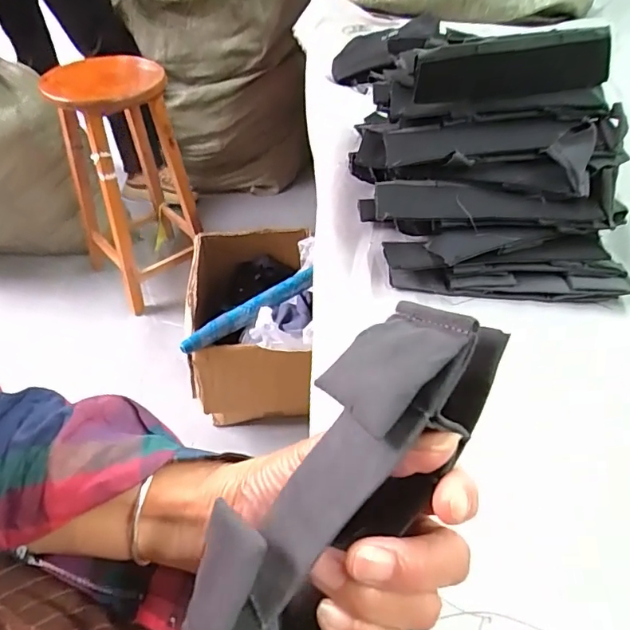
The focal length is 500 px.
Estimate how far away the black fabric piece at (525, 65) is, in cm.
46.0
